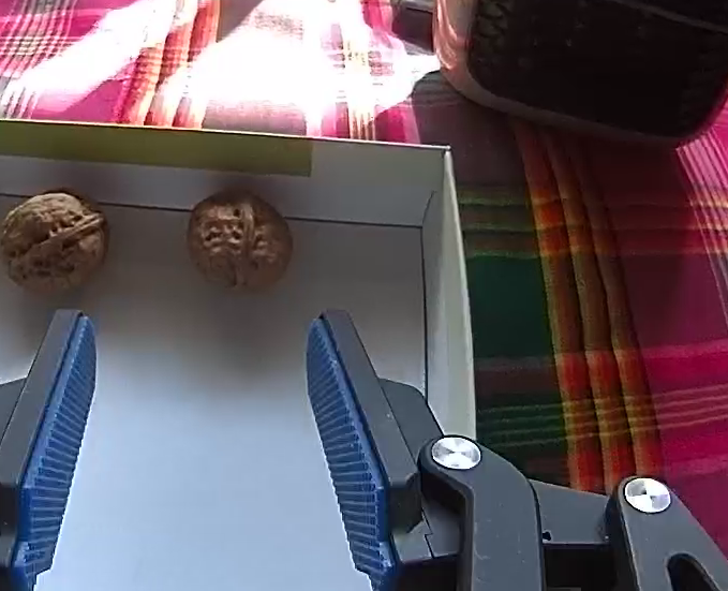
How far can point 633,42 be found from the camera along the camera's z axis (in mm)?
186

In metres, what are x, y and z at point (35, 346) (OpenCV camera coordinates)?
(-0.088, 0.017, 0.165)

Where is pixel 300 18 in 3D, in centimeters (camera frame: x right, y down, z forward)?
(-2.3, -11.2, 25.1)

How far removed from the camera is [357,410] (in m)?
0.097

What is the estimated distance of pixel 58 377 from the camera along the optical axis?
9.4cm

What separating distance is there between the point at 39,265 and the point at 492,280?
0.424ft

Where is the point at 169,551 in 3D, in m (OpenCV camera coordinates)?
(-0.042, 0.063, 0.145)

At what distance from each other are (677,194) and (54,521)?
0.734 feet

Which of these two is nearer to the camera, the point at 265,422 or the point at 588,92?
the point at 265,422

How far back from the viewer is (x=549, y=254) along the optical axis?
0.672ft

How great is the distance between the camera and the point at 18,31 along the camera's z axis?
0.233 meters

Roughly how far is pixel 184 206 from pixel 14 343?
65 millimetres

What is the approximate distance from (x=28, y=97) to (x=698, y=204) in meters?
0.254

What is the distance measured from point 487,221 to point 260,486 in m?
0.107

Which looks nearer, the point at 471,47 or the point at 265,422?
the point at 265,422

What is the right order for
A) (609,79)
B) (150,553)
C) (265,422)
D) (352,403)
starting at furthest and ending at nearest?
(609,79) → (265,422) → (150,553) → (352,403)

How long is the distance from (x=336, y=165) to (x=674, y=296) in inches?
4.75

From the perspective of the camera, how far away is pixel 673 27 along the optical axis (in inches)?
7.03

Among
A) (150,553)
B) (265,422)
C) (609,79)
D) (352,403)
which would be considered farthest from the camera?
(609,79)

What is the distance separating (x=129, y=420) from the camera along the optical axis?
16.0cm

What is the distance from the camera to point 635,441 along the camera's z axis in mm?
175

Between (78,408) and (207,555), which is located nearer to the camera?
(78,408)

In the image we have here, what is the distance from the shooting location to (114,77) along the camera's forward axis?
8.80 inches
